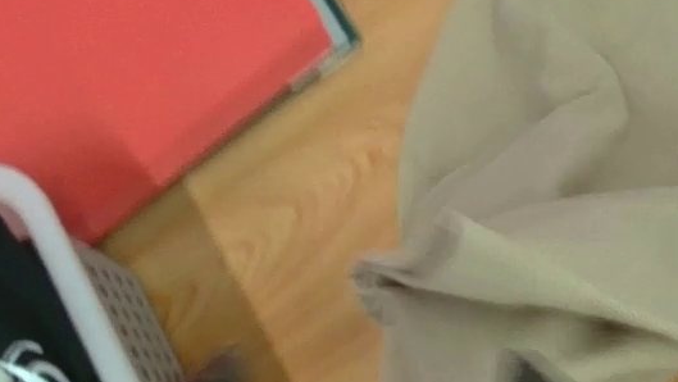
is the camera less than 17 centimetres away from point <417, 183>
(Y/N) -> N
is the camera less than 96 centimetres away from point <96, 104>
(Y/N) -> Y
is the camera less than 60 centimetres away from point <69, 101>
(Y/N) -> Y
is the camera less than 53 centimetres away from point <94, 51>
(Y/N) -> Y
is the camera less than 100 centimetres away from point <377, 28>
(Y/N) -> Y
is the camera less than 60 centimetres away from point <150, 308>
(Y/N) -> Y
